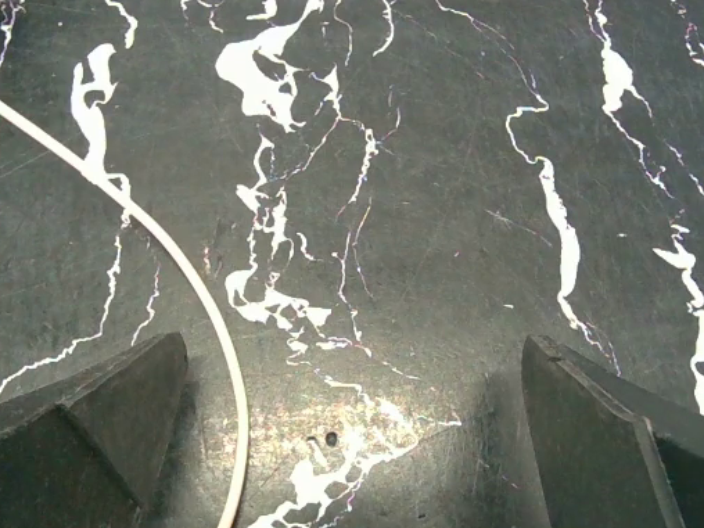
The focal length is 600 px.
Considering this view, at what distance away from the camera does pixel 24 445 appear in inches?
3.41

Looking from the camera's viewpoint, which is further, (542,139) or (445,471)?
(542,139)

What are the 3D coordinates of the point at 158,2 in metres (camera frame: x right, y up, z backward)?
(-0.066, 0.090, -0.211)

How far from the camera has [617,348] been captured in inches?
6.87

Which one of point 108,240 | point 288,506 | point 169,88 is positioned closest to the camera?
point 288,506

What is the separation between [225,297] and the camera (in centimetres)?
17.3

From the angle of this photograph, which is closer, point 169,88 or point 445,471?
point 445,471

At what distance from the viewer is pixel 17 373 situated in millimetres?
162

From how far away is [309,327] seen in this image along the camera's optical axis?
0.171 m

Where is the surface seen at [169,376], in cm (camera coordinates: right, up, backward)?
(-4.4, -2.7, -14.8)

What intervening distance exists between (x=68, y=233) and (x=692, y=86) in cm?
21.6

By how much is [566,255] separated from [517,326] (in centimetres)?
2.9

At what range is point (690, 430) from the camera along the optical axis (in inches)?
3.23

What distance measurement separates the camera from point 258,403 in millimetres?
162

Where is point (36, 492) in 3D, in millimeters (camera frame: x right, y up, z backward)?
(-46, -34, -89)

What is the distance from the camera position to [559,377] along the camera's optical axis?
11.7 centimetres

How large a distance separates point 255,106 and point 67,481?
0.133 meters

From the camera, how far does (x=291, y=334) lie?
6.70 inches

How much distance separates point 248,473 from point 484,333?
0.076 meters

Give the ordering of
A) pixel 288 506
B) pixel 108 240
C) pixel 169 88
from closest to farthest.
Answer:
pixel 288 506 → pixel 108 240 → pixel 169 88

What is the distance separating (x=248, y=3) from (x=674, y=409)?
0.188m

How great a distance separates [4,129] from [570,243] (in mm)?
179

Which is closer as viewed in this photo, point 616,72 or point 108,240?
point 108,240
